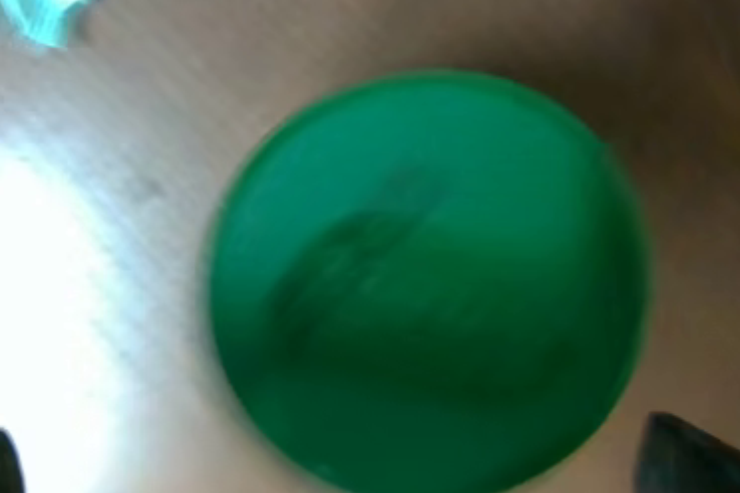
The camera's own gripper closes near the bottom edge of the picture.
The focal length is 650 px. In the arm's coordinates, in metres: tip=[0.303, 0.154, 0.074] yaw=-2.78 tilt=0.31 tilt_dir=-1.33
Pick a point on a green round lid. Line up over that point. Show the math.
Green round lid: at (426, 287)
Going straight down, the gripper lands at: (313, 447)
Offset right in the image ≈ 0.019 m
Offset up in the image ≈ 0.027 m
Image right, in the arm's axes = (cos(yaw), sin(yaw)) = (cos(-2.78), sin(-2.78)) = (-0.935, -0.354)
Image up, in the arm's axes = (-sin(yaw), cos(yaw)) = (0.354, -0.935)
Move = offset right × image right + offset up × image up = 0.019 × (-0.935, -0.354) + 0.027 × (0.354, -0.935) = (-0.008, -0.032) m
New position = tip + move = (0.303, 0.154) + (-0.008, -0.032) = (0.295, 0.122) m
Distance to move = √((-0.008)² + (-0.032)²) = 0.033 m
Lined up before moving (within 0.02 m)? 0.033 ≥ 0.02, so no
